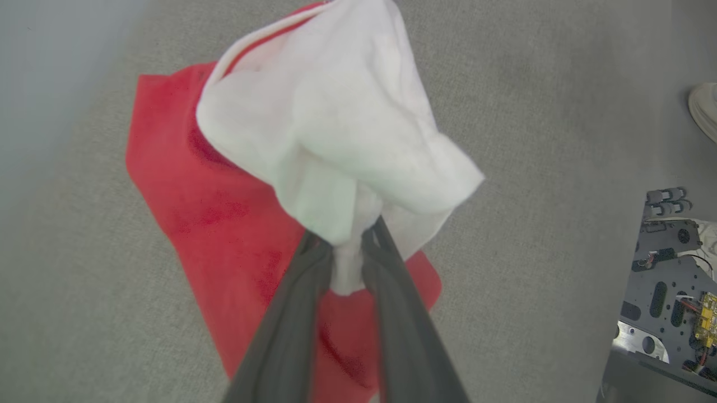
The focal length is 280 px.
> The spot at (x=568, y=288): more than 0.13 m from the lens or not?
yes
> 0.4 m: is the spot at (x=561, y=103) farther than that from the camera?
no
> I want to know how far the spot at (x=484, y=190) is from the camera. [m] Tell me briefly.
Looks like 0.214 m.
